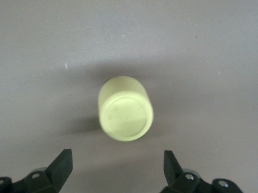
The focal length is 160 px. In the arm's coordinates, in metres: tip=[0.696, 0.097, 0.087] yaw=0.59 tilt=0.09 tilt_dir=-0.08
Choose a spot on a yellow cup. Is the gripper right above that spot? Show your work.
Yellow cup: pixel (125, 110)
Spot straight below the gripper: (118, 124)
Error right in the image ≈ 0.008 m
Error up in the image ≈ 0.048 m
Image right, in the arm's axes = (cos(yaw), sin(yaw)) = (cos(0.59), sin(0.59)) = (0.831, 0.556)
Image up, in the arm's axes = (-sin(yaw), cos(yaw)) = (-0.556, 0.831)
Move = error right × image right + error up × image up = 0.008 × (0.831, 0.556) + 0.048 × (-0.556, 0.831) = (-0.020, 0.044) m
Goal = tip + move = (0.696, 0.097) + (-0.020, 0.044) = (0.676, 0.141) m
Distance to move = √((-0.020)² + 0.044²) = 0.048 m
Lined up (within 0.02 m)? 0.048 ≥ 0.02, so no
